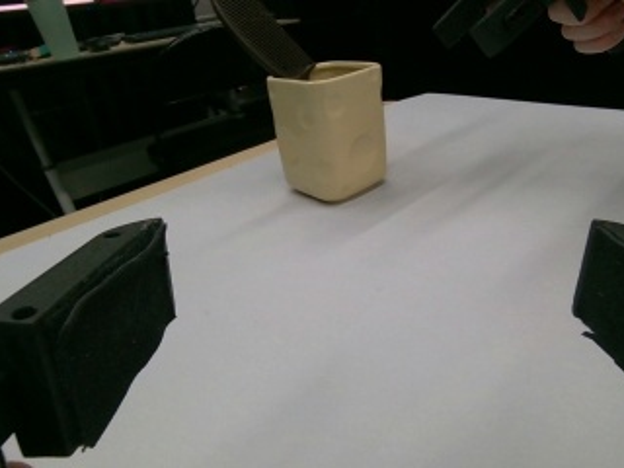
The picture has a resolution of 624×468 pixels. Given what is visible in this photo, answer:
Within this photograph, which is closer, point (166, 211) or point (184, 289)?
point (184, 289)

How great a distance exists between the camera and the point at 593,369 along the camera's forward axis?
0.196 meters

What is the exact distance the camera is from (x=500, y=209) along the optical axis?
0.343 meters

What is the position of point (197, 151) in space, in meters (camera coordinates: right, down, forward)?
(-0.349, -0.256, 1.335)

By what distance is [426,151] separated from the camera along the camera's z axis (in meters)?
0.484

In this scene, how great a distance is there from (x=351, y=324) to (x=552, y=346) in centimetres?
10.9

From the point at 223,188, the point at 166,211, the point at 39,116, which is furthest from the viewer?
the point at 39,116

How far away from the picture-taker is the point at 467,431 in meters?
0.180

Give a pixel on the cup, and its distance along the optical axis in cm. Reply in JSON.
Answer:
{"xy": [330, 125], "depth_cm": 35.1}

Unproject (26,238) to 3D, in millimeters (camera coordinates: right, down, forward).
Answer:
(-291, 5, 453)

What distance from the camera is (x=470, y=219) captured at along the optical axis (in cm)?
33.7

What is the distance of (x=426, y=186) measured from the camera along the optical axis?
401 mm

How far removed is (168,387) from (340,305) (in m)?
0.107

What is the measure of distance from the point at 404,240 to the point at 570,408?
0.165 meters

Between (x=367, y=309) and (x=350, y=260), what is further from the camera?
(x=350, y=260)

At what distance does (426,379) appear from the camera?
0.208 m

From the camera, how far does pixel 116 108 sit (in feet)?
5.608
